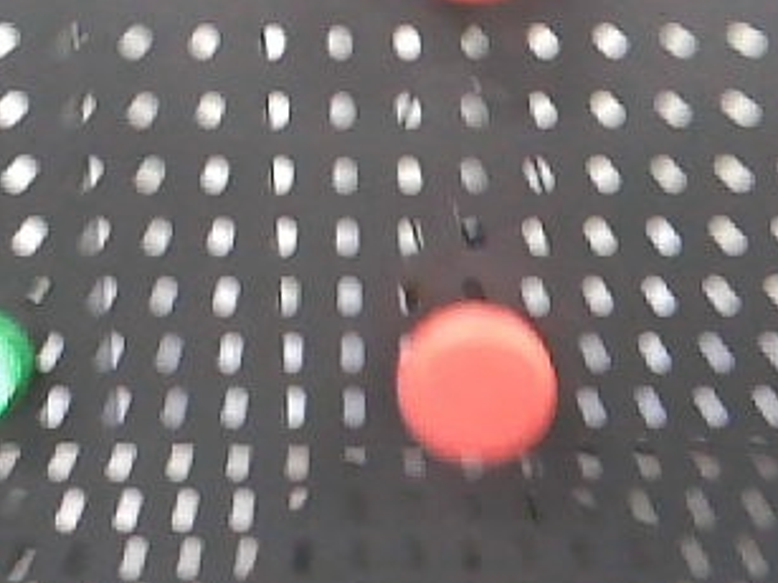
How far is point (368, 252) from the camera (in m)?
0.315
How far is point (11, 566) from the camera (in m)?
0.356
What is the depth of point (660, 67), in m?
0.294
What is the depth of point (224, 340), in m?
0.323
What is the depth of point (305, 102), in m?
0.298
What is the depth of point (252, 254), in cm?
31.4
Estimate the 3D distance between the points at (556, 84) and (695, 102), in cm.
3.4
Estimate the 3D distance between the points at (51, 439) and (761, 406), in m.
0.190
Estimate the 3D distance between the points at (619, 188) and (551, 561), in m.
0.108
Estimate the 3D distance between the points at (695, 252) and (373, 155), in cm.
8.4
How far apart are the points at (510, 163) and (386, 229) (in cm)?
3.5
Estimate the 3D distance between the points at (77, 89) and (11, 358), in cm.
6.9
